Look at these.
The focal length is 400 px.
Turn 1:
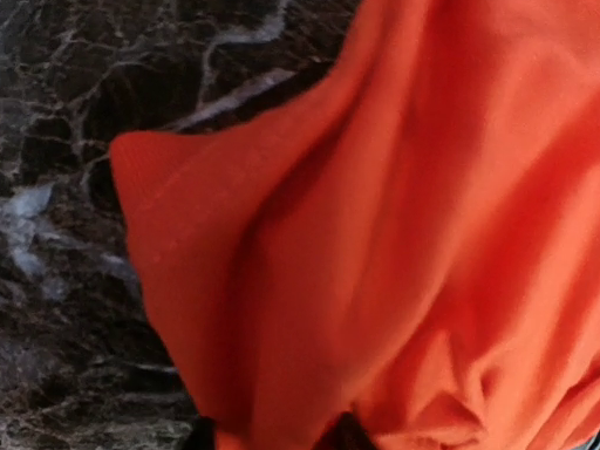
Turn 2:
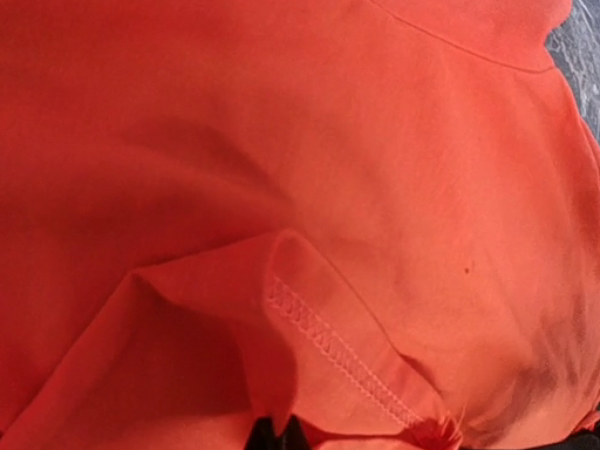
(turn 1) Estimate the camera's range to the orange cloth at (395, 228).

82mm or so.

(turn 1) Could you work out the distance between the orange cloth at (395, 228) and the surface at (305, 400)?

About 40mm, straight-line.

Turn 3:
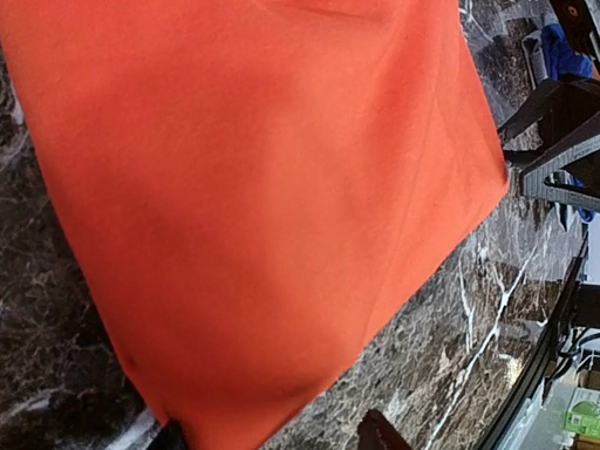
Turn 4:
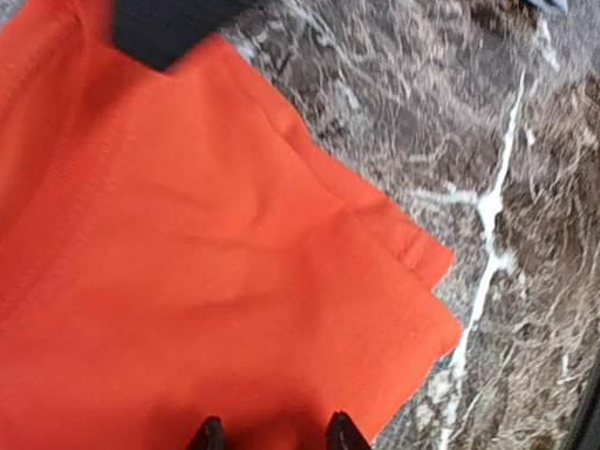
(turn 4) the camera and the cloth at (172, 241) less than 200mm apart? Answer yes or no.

Yes.

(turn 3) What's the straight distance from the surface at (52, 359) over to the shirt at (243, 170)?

Around 70mm, point to point.

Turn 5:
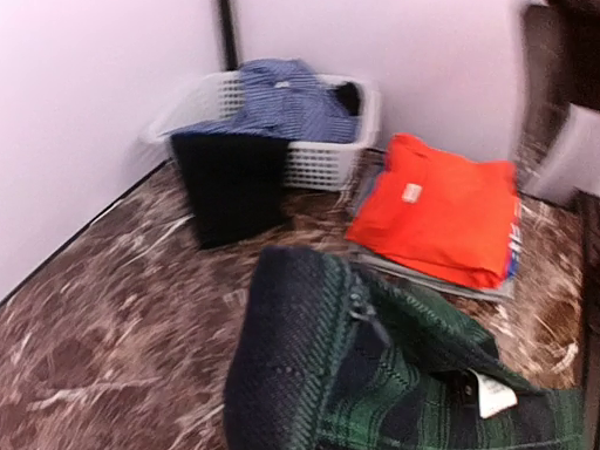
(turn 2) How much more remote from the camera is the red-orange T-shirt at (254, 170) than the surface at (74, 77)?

My estimate is 23mm.

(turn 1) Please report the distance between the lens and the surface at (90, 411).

The surface at (90, 411) sits about 85mm away.

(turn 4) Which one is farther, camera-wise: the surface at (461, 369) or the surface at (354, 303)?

The surface at (461, 369), it's more distant.

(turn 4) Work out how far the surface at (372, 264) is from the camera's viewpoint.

124mm from the camera.

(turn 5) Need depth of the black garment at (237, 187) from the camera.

Looks like 582mm.

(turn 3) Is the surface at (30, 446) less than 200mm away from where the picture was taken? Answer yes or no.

Yes.

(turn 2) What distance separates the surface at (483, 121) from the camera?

132mm or so.

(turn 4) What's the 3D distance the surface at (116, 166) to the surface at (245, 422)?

approx 83mm

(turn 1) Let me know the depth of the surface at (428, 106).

About 82mm.

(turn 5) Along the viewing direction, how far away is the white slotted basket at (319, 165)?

I'd estimate 567mm.

